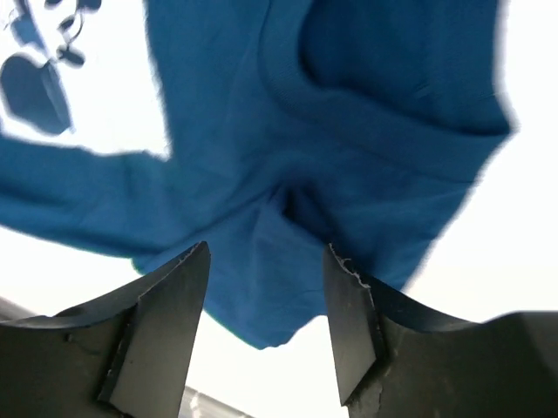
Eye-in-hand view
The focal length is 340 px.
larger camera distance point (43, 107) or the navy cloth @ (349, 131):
point (43, 107)
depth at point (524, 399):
36mm
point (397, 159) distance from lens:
160mm
